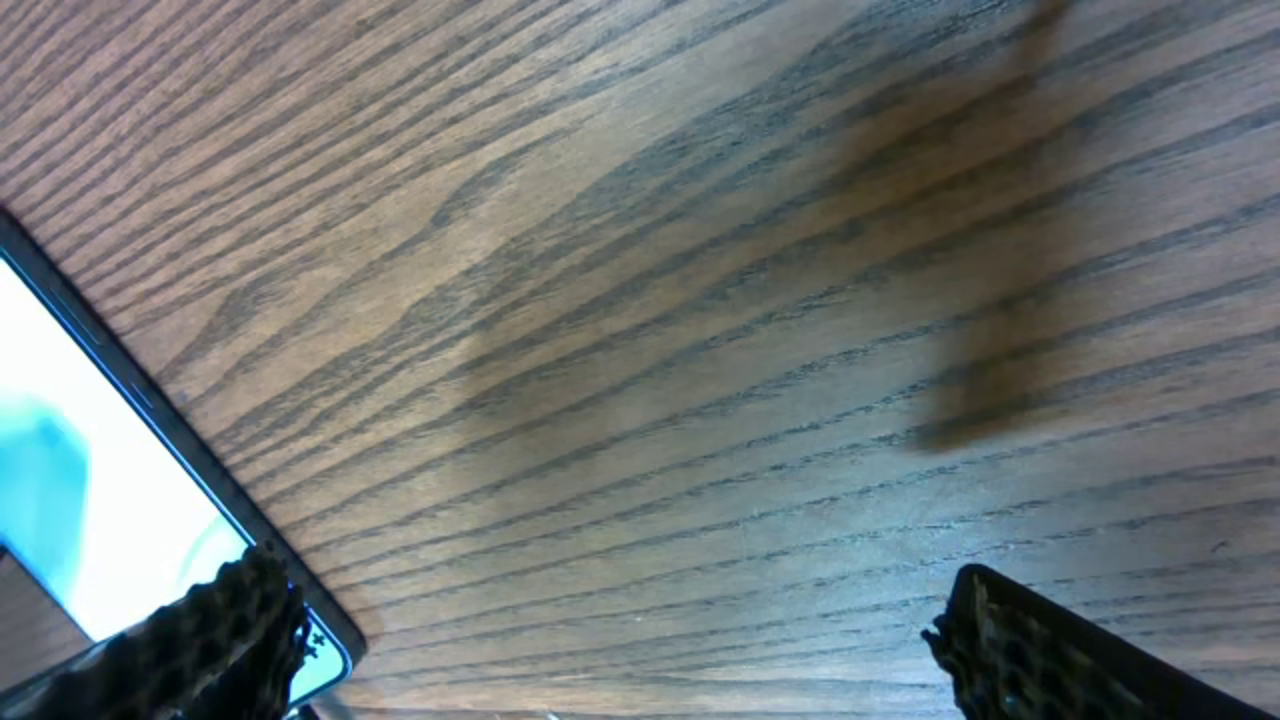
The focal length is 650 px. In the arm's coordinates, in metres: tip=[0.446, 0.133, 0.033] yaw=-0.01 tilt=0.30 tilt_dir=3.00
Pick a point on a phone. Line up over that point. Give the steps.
Phone: pixel (131, 517)
Spot straight below the gripper: (691, 461)
Error right in the picture ≈ -0.161 m
Error up in the picture ≈ -0.046 m
Picture right, in the arm's axes = (cos(yaw), sin(yaw)) = (cos(-0.01), sin(-0.01)) = (1.000, -0.010)
Picture up, in the arm's axes = (-sin(yaw), cos(yaw)) = (0.010, 1.000)
Move = error right × picture right + error up × picture up = -0.161 × (1.000, -0.010) + (-0.046) × (0.010, 1.000) = (-0.161, -0.044) m
Target = tip + move = (0.446, 0.133) + (-0.161, -0.044) = (0.285, 0.089) m
Length of the move = √((-0.161)² + (-0.044)²) = 0.167 m
Lined up before moving (within 0.02 m)? 0.167 ≥ 0.02, so no
